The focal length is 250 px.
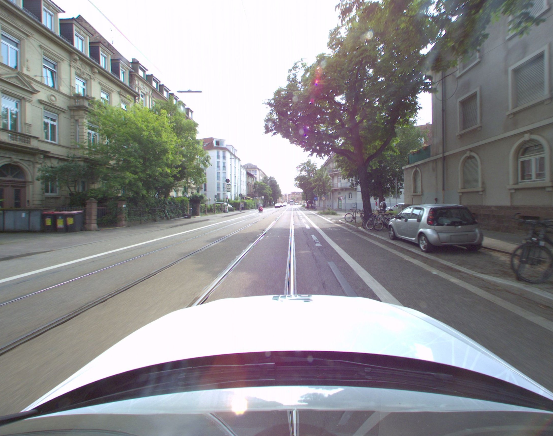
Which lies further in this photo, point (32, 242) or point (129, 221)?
point (129, 221)

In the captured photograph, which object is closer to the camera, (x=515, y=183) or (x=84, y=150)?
(x=515, y=183)

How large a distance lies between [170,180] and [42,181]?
23.5 ft

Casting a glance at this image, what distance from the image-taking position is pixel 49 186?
1833 centimetres

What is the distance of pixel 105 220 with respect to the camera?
16689 mm

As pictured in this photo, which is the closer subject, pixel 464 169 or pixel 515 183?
pixel 515 183

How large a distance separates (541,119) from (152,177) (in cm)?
2167

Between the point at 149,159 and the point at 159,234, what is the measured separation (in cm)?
969

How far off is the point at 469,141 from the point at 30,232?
75.5 feet

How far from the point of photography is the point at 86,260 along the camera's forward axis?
23.6 ft

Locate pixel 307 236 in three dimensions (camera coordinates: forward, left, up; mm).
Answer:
(11271, -1460, -809)

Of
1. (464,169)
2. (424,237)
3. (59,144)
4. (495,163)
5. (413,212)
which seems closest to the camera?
(424,237)

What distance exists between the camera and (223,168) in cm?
6435

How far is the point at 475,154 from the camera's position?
11.3m

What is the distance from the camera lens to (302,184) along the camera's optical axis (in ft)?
194

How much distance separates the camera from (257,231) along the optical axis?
13342mm

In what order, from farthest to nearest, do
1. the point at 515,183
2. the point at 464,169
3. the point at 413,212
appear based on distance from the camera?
the point at 464,169 > the point at 515,183 > the point at 413,212

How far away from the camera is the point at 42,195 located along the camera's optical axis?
17492 millimetres

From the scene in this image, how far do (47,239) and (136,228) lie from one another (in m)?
4.99

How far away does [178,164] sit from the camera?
1979 centimetres

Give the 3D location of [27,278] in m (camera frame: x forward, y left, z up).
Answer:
(5.52, 5.20, -1.23)

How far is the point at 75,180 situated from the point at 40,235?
17.3 feet

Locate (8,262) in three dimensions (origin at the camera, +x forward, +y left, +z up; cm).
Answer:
(746, 759, -121)
